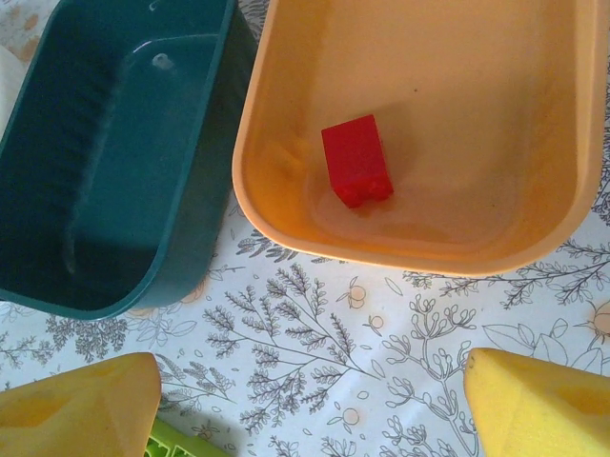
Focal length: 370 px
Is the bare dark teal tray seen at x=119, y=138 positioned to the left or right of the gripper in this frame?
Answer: Left, I think.
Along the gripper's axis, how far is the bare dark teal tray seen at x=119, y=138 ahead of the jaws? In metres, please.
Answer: 0.246 m in the pointing direction.
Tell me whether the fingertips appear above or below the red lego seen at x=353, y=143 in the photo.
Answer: In the photo, the fingertips are below the red lego seen at x=353, y=143.
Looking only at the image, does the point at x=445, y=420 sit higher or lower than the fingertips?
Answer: The point at x=445, y=420 is lower in the image.
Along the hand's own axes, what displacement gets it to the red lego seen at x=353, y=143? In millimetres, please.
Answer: It's 26 mm to the right, 26 mm up and 141 mm forward in the gripper's frame.
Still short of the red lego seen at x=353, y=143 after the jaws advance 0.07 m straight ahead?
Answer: yes
